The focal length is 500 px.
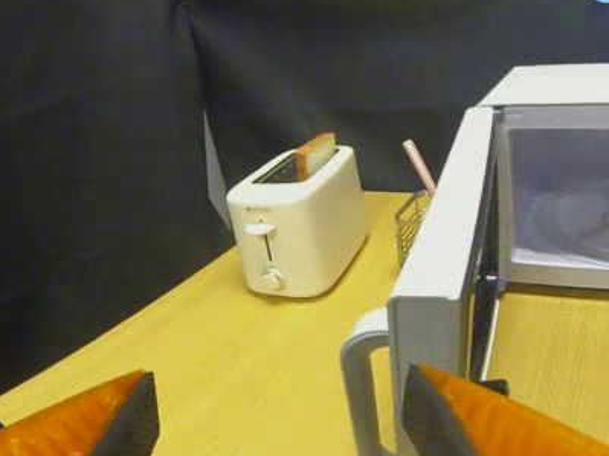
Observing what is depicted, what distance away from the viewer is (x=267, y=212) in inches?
22.20

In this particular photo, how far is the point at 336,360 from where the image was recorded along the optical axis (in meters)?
0.498

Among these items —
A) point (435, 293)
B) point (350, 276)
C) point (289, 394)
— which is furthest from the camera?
point (350, 276)

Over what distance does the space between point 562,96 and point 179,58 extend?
803 millimetres

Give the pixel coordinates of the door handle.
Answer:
(364,392)

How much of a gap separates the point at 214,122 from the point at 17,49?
1.586ft

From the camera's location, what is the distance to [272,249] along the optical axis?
592 millimetres

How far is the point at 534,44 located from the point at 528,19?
0.048 meters

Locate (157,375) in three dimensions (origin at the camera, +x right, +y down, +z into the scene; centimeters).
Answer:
(-16.0, 19.2, 52.0)

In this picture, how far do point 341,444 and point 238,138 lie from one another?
835 mm

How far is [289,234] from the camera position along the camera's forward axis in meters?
0.574

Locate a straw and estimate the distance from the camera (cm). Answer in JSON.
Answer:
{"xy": [418, 162], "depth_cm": 68.5}

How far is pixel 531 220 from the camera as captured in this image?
540 mm

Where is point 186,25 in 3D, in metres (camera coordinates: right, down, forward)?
(-0.252, -0.499, 0.975)

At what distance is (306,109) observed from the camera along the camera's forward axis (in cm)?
95.3

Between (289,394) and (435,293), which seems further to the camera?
(289,394)

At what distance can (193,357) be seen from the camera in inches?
21.41

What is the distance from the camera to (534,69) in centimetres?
61.7

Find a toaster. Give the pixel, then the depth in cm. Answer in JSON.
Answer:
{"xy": [296, 221], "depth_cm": 56.4}

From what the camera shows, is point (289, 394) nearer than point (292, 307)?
Yes
